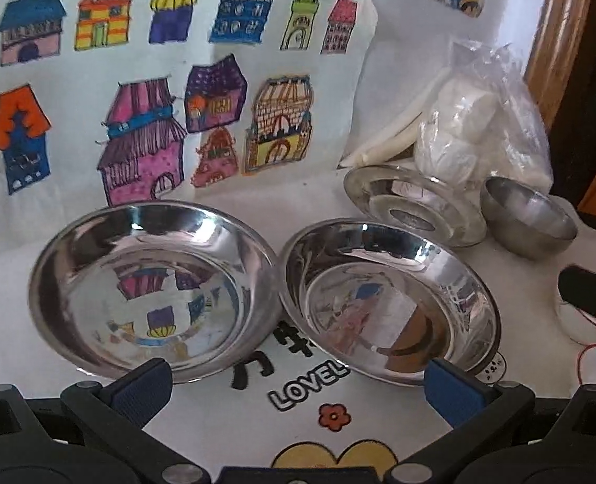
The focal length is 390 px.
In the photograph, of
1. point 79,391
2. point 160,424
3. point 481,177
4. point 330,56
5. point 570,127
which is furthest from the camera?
point 570,127

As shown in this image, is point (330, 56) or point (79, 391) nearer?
point (79, 391)

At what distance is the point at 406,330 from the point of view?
10.72 inches

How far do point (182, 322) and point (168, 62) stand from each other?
0.649ft

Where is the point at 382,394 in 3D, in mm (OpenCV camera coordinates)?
(52, 94, 225)

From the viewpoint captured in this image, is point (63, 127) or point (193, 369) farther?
point (63, 127)

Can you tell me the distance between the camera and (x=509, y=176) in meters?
0.45

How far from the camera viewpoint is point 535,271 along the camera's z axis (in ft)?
1.22

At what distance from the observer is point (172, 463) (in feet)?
0.19

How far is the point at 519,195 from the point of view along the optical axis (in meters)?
0.42

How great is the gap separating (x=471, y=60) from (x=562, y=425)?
514 mm

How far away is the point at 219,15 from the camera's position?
27.2cm

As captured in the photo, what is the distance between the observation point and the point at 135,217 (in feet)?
0.93

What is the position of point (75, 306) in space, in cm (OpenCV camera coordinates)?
(-13.8, 3.8, 21.3)

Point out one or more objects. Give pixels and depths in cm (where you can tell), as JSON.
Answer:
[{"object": "smaller plate", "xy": [414, 211], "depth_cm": 42.4}, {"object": "bowl", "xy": [529, 224]}, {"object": "white cloth", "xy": [398, 430], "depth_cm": 20.4}]

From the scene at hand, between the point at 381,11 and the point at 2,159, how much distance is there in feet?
1.30

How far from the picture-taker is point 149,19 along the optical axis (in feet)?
0.79

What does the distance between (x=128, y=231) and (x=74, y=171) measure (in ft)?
0.23
